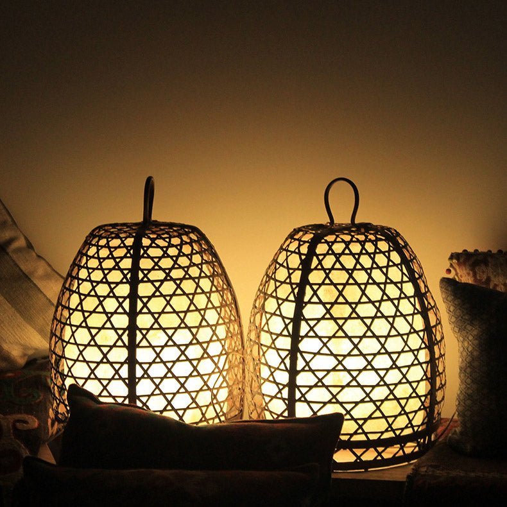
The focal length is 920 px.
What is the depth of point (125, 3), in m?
1.956
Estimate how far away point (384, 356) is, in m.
1.528
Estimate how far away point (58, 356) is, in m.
1.602
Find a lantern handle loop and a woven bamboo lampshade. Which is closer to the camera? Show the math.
Lantern handle loop: at (355, 196), depth ≈ 168.2 cm
Woven bamboo lampshade: at (350, 339), depth ≈ 150.0 cm
Compare the depths: 150.0 < 168.2
Answer: woven bamboo lampshade
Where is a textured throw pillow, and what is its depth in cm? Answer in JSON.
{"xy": [191, 442], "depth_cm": 137.7}
